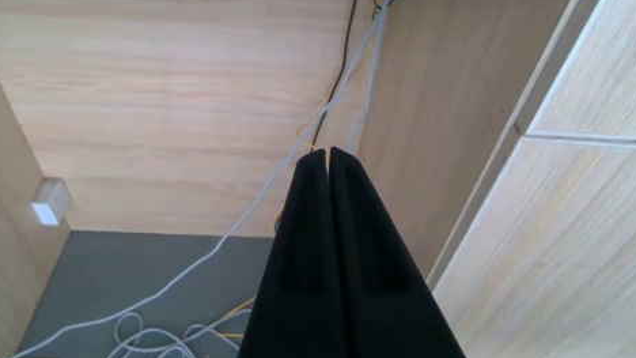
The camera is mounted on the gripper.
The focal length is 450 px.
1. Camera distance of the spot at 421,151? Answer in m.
0.556
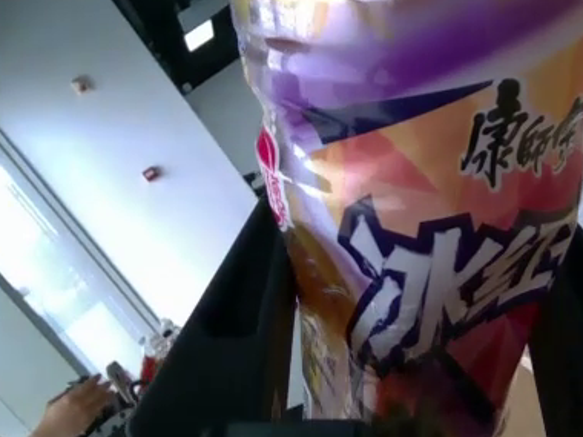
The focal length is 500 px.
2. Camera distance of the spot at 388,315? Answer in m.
0.080
